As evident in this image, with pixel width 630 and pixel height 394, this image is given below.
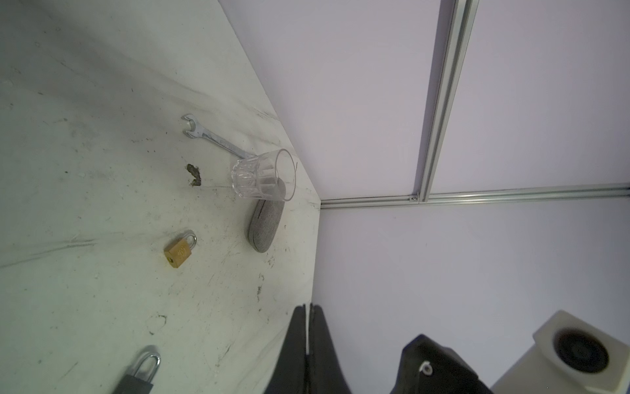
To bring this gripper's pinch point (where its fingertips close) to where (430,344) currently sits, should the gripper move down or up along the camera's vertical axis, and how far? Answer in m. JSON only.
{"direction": "down", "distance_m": 0.026}

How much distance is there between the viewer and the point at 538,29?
1.191 feet

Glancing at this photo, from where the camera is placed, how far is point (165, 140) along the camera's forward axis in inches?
10.53

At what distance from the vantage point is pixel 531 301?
62.1cm

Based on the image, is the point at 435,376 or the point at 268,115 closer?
the point at 435,376

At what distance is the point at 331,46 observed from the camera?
434 millimetres

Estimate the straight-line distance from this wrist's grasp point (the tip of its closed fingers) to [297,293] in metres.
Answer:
0.577

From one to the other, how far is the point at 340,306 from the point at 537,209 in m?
0.704

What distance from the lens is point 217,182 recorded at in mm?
345

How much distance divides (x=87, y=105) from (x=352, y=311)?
784 millimetres

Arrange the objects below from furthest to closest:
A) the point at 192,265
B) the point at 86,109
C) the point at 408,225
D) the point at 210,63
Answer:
1. the point at 408,225
2. the point at 210,63
3. the point at 192,265
4. the point at 86,109

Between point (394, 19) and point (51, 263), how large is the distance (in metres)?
0.528

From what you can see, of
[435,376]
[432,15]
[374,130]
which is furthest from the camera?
[374,130]

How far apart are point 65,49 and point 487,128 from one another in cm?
72.6

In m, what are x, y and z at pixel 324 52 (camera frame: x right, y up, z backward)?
(0.029, 0.265, -0.443)

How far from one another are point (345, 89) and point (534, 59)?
34.1cm

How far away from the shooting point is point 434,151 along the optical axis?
0.601 m

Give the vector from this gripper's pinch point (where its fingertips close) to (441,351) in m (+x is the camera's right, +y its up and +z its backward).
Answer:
(0.076, -0.033, -0.033)

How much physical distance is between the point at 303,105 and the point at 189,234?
1.297 feet

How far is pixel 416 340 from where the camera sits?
4.71 inches

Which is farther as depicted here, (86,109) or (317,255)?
(317,255)

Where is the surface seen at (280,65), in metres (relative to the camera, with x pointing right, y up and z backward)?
(-0.062, 0.256, -0.474)

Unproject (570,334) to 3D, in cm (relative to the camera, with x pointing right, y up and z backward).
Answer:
(16.3, -8.2, -13.8)

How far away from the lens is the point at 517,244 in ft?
2.252

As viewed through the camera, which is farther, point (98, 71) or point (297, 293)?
point (297, 293)

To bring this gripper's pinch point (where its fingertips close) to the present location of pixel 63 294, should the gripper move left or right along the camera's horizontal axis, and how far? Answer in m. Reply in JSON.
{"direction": "left", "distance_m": 0.196}

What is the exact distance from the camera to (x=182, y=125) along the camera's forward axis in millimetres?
291
